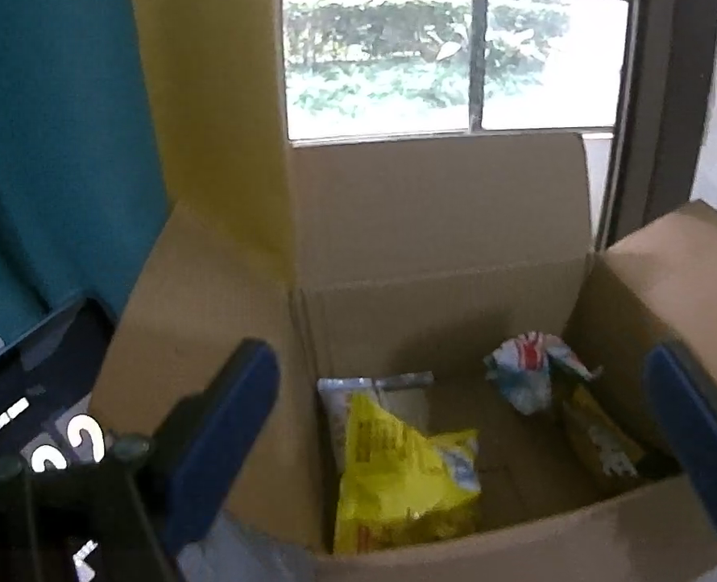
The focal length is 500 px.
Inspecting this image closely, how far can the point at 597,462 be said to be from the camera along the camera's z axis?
1.118ft

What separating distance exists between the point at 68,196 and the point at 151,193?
5.3 cm

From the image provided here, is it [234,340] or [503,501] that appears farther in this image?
[503,501]

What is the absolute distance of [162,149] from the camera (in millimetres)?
275

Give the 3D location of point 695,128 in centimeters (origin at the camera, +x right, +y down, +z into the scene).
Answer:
(32.1, -15.0, 37.4)

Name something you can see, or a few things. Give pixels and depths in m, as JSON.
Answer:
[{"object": "yellow bag", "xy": [402, 487], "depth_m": 0.283}, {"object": "brown pack", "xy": [603, 447], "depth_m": 0.333}, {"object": "white wrapper", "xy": [527, 366], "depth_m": 0.379}]

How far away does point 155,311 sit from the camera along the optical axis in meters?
0.237

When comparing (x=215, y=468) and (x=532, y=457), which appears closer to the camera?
(x=215, y=468)

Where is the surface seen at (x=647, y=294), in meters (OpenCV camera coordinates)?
(0.230, 0.009, 0.349)

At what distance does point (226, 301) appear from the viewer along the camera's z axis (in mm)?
301

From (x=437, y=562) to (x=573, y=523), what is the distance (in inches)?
2.69

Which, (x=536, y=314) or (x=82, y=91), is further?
(x=536, y=314)

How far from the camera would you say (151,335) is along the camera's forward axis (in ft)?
0.737

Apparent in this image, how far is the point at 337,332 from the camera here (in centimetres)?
42.2

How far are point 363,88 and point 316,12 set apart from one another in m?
0.345

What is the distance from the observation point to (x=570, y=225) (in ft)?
1.339

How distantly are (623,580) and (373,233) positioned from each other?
306 mm

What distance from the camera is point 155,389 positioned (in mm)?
206
